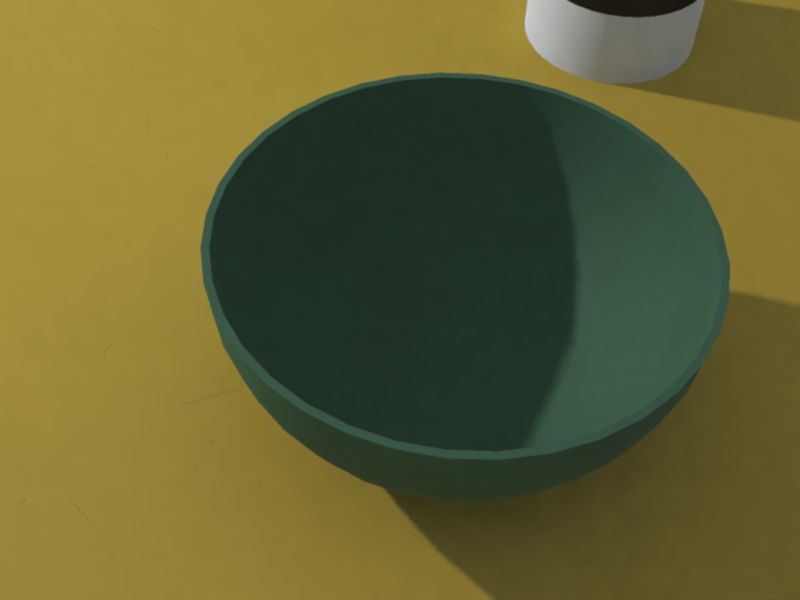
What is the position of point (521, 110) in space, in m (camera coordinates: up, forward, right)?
(0.076, 0.493, 0.049)

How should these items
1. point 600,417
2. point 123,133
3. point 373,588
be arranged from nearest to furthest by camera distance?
point 373,588 → point 600,417 → point 123,133

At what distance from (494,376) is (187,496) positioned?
12.8 cm

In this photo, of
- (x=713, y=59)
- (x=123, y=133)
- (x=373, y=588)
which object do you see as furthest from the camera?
(x=713, y=59)

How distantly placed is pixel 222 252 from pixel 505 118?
13.2cm

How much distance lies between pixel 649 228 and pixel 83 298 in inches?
9.14

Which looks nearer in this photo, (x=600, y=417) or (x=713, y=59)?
(x=600, y=417)

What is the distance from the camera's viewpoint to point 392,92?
48.7 cm

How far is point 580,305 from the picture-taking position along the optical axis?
0.497 meters

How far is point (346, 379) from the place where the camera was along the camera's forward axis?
1.574ft

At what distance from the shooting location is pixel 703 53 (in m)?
0.633

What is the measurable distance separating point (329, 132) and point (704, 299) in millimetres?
159

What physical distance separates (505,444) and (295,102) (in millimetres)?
220

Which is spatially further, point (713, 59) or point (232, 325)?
point (713, 59)

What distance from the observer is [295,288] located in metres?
0.486

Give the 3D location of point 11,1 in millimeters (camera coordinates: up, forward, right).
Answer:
(156, 642, -203)

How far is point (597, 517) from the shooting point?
0.449 metres

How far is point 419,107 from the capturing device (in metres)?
0.495

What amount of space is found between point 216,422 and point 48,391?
6.8 centimetres

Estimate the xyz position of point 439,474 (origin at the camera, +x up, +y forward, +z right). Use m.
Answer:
(-0.054, 0.378, 0.012)

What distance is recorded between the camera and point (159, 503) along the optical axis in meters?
0.447

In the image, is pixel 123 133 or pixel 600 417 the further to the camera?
pixel 123 133

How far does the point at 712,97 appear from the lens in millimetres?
610
